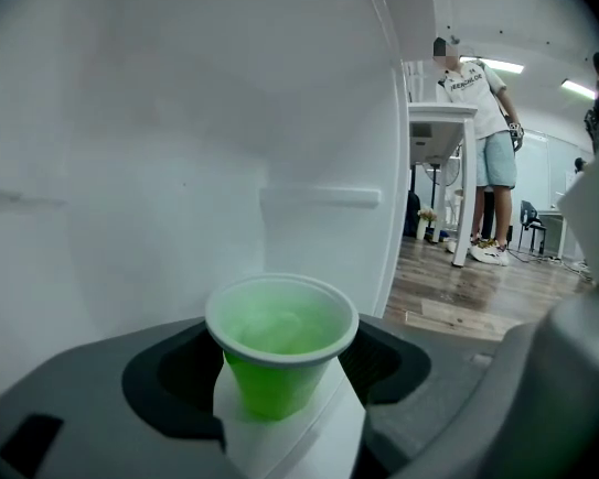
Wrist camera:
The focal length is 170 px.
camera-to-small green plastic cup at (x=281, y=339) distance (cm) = 9.7
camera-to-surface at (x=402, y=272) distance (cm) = 57.1
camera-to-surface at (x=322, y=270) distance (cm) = 18.4
